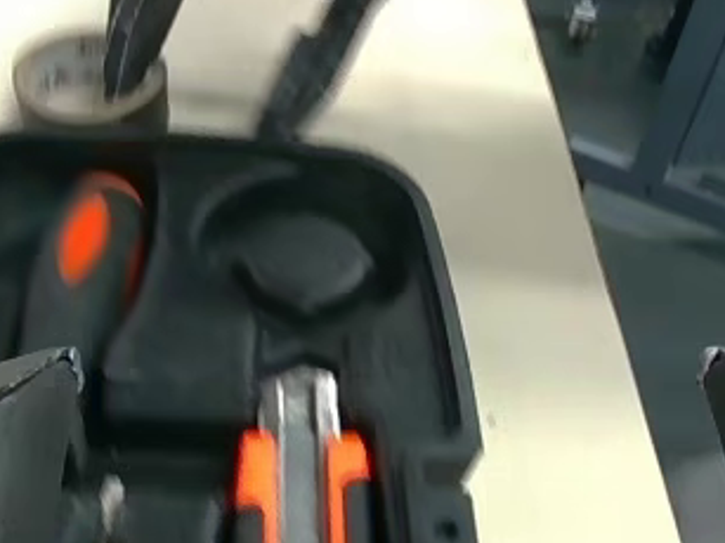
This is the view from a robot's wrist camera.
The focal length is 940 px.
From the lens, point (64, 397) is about ten centimetres away.
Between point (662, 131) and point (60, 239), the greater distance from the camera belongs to point (662, 131).
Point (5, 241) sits twenty-five centimetres from the camera.
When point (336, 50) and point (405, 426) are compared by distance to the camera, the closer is point (405, 426).
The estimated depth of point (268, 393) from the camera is twenty-two centimetres.
